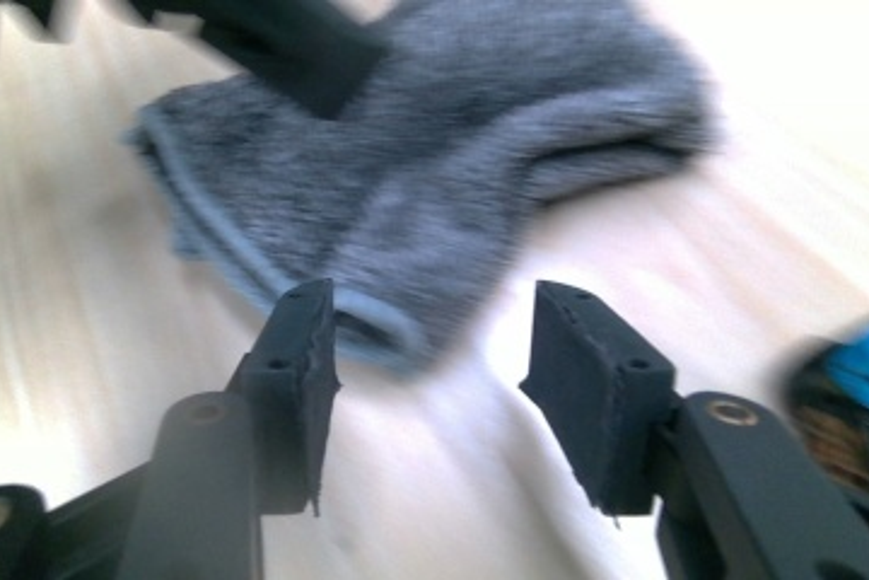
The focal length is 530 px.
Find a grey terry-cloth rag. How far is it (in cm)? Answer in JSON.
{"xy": [418, 151], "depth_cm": 14.9}
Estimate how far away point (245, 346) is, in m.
0.153
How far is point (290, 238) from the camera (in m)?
0.141
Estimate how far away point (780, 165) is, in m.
0.156
